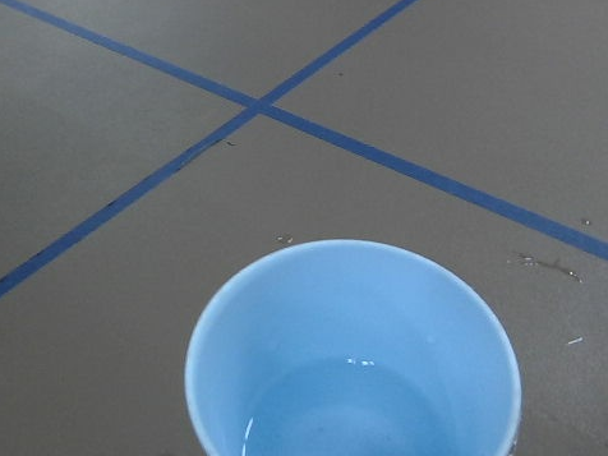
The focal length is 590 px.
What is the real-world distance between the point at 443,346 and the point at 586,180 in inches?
7.11

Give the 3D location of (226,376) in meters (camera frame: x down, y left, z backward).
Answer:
(0.043, 0.022, -0.169)

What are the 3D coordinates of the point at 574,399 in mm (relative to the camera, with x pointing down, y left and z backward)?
(62, -98, -220)

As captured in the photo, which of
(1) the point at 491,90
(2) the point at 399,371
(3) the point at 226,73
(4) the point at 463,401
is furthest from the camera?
(3) the point at 226,73

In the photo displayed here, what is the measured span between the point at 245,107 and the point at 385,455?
236 millimetres

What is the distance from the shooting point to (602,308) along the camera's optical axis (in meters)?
0.248

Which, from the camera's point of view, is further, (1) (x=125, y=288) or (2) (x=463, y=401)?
(1) (x=125, y=288)

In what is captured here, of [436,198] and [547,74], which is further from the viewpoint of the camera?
[547,74]

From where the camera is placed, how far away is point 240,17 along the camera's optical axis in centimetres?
45.2

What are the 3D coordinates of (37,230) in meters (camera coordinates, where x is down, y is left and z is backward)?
(0.001, 0.137, -0.296)

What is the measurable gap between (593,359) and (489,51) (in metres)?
0.233

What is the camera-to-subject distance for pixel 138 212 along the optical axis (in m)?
0.302

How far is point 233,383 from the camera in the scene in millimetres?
175

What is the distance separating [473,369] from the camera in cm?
15.4

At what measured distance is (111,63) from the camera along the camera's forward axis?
41.5 centimetres

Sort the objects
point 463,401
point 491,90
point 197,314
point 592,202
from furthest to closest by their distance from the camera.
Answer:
point 491,90 > point 592,202 > point 197,314 > point 463,401

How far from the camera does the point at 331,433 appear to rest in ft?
0.652

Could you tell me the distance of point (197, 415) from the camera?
0.423 feet

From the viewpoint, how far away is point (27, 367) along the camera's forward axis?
23.7cm

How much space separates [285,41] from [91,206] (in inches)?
7.63

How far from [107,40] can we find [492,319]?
389 mm

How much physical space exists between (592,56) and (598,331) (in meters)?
0.217

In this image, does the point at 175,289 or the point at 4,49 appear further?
the point at 4,49
